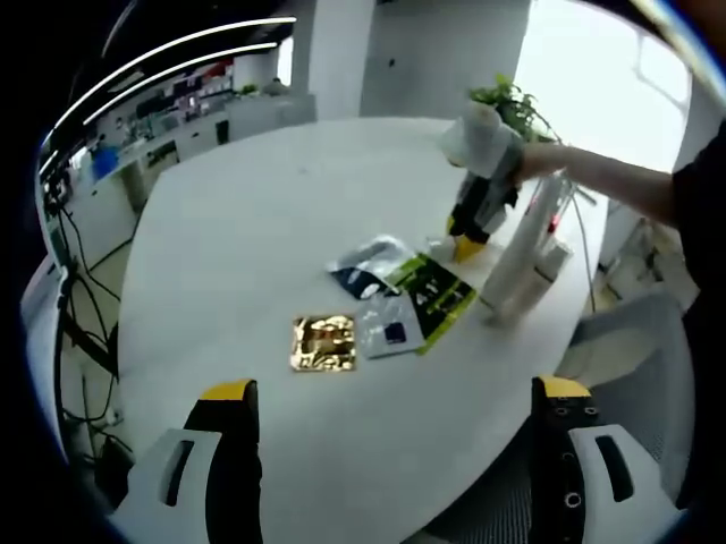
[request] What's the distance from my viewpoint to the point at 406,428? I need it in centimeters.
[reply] 17.9
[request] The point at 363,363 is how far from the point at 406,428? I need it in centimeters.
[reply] 7.4
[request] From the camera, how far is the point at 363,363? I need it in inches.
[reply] 8.6
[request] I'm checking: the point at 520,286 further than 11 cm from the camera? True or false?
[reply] true
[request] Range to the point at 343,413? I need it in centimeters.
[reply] 18.3
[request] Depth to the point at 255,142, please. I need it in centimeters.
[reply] 68.5
